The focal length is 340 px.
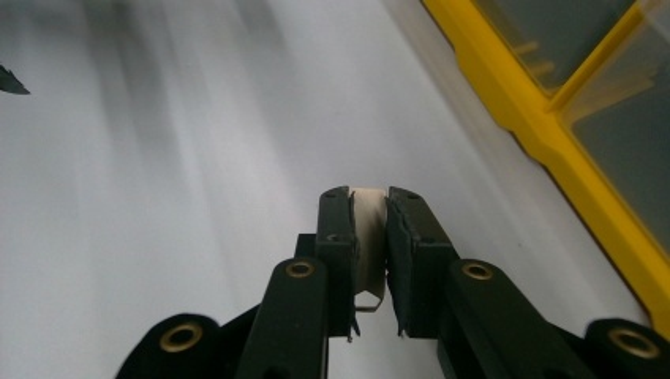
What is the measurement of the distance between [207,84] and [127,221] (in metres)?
0.099

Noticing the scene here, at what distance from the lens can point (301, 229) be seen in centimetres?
18.2

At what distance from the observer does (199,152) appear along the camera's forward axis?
205 mm

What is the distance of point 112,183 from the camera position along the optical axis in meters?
0.201

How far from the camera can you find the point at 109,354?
0.165m

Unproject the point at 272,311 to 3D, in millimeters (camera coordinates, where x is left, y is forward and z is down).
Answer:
(10, 54, 19)

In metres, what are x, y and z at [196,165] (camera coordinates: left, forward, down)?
(0.081, 0.202, -0.014)

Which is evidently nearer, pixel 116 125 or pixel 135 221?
pixel 135 221

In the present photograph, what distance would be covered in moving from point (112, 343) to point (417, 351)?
147mm

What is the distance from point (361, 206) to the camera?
3.67 inches

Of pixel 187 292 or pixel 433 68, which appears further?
pixel 433 68

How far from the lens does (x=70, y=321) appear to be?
6.79 inches

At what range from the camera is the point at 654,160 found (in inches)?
5.26

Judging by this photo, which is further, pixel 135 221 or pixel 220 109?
pixel 220 109

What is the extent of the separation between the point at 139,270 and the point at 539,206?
0.698ft

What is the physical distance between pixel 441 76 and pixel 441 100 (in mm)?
18

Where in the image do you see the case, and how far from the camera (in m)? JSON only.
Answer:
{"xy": [544, 133], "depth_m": 0.169}

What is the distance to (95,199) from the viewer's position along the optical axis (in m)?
0.198
